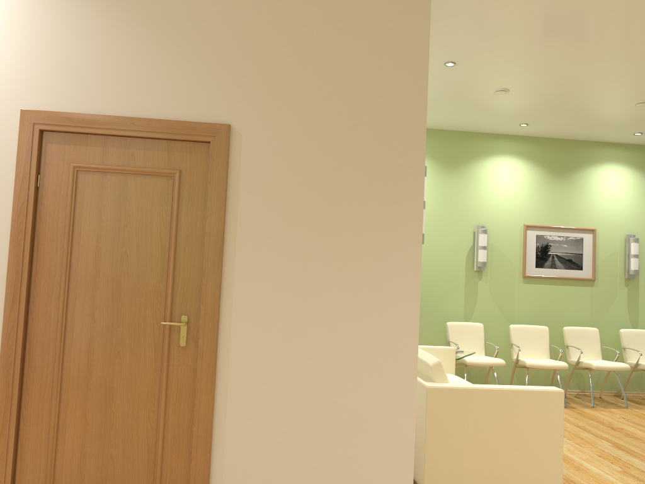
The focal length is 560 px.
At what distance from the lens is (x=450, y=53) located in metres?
4.85

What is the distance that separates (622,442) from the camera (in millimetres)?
5046

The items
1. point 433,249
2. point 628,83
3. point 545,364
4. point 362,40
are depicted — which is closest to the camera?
point 362,40

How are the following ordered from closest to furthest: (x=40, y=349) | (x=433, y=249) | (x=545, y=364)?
1. (x=40, y=349)
2. (x=545, y=364)
3. (x=433, y=249)

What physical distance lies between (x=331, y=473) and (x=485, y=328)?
4.80 metres

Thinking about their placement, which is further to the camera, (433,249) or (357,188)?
(433,249)

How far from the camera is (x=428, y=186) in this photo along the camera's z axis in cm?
721

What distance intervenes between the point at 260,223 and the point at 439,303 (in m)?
4.72

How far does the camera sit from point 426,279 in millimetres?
7138

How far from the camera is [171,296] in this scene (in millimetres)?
2808

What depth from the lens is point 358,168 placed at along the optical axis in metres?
2.94

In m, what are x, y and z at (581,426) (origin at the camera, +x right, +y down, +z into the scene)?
(2.58, 1.84, 5.58)

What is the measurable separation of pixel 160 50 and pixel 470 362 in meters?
4.91

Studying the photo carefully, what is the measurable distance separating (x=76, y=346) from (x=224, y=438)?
862 mm

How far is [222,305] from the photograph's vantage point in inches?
111

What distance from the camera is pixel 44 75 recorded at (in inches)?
110

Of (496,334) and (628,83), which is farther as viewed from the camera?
(496,334)

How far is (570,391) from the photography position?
724cm

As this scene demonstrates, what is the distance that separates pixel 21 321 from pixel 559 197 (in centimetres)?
663

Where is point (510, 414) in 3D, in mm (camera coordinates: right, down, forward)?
(1140, 1048, 3386)

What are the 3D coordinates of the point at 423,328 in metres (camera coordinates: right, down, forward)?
(1.28, 1.10, 7.10)

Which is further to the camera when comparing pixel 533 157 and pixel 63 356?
pixel 533 157

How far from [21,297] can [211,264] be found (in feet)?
3.04
